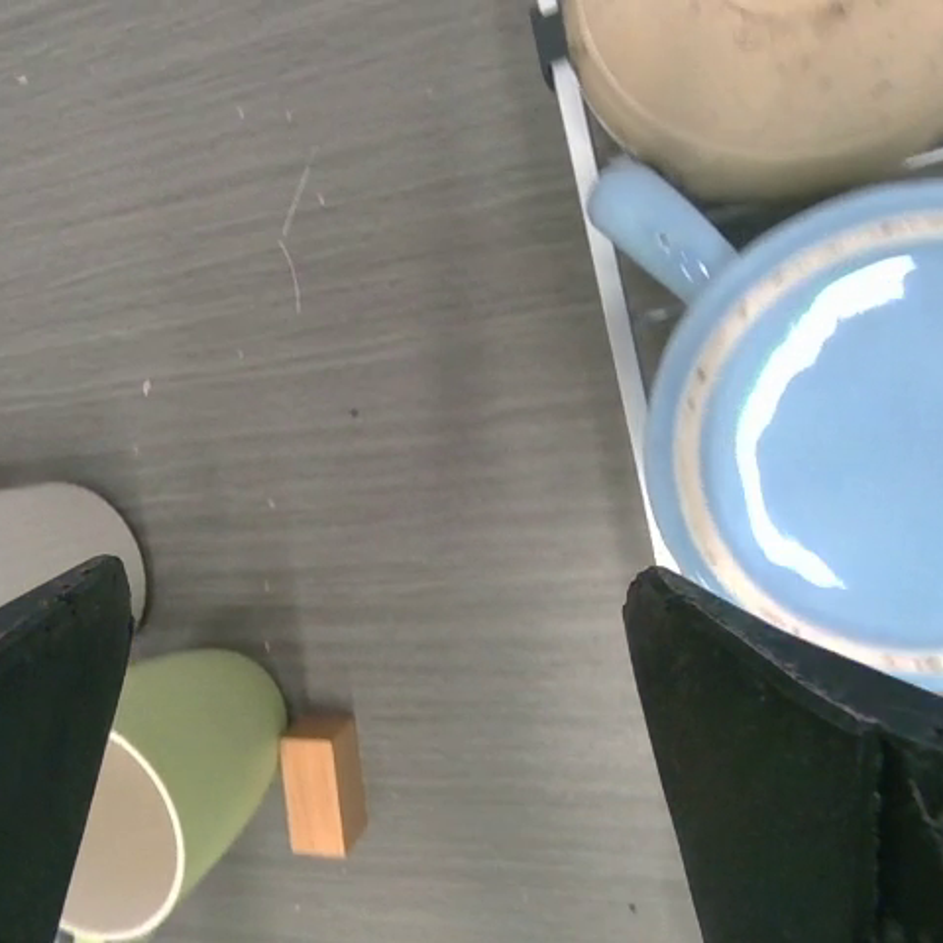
- With sorted(objs, key=lambda o: -o.x), would the tan cup seen at (830, 81) appear before or after a detection at the image's centre column?
- Before
- If the robot kept only the left half of the image, would the tan cup seen at (830, 81) still be visible?
- No
